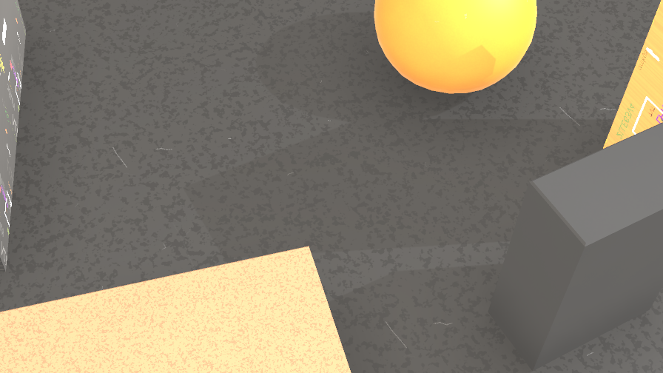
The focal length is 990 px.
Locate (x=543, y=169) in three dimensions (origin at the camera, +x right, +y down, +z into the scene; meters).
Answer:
(0.104, -0.008, 0.484)

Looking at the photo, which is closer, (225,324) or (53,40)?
(225,324)

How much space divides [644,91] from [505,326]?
11.7 centimetres

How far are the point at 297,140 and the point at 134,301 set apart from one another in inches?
5.60

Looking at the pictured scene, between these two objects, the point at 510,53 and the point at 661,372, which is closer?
the point at 661,372

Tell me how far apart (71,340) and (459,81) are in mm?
222

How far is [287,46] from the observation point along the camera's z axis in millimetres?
530

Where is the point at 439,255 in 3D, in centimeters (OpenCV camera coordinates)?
(4.9, 3.2, 44.9)

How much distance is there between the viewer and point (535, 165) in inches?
19.11

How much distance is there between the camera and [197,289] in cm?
38.3

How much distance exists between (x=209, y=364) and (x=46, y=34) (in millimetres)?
247

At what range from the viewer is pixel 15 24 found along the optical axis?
501 mm

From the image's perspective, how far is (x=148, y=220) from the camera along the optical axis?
1.493 ft

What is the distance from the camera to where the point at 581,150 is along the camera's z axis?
1.617ft

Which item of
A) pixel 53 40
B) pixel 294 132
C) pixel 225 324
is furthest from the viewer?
pixel 53 40

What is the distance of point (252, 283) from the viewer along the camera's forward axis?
1.264 ft

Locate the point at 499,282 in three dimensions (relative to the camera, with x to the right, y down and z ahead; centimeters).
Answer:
(7.0, 4.0, 41.0)

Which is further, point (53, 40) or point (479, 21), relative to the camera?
point (53, 40)

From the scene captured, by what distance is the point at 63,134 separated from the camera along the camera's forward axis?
485 millimetres

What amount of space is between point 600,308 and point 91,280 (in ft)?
0.713

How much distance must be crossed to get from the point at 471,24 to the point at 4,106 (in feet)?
0.723

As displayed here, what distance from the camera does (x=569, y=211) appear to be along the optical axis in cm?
35.1

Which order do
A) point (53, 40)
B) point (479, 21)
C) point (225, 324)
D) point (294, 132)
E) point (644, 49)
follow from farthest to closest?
point (53, 40) > point (294, 132) > point (479, 21) > point (644, 49) > point (225, 324)
